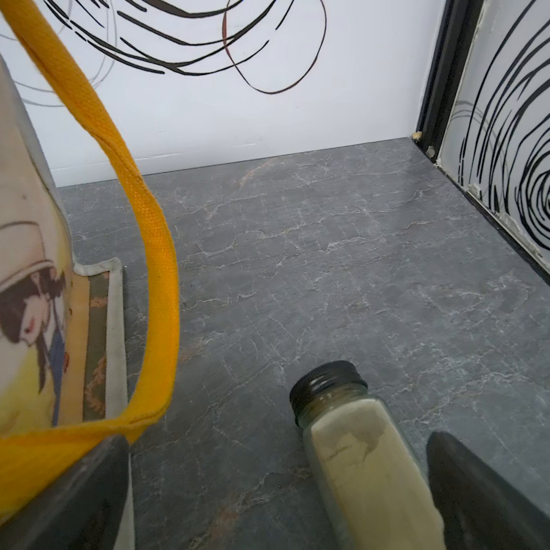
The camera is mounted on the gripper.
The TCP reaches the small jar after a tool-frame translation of 4cm right, 5cm down and 1cm forward.
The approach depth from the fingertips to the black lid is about 6cm.
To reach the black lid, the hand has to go right.
